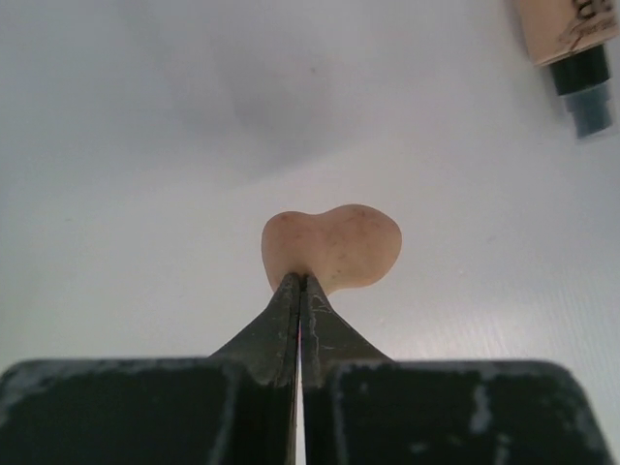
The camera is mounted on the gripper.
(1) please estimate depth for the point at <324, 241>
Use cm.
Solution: 15.1cm, roughly.
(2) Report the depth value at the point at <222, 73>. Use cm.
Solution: Around 22.0cm.
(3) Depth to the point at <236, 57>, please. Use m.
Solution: About 0.218m.
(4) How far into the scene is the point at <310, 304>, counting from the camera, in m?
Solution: The point at <310, 304> sits about 0.111m away.
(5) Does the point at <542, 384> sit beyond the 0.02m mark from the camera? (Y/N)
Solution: Y
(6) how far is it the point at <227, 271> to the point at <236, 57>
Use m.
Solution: I get 0.117m.
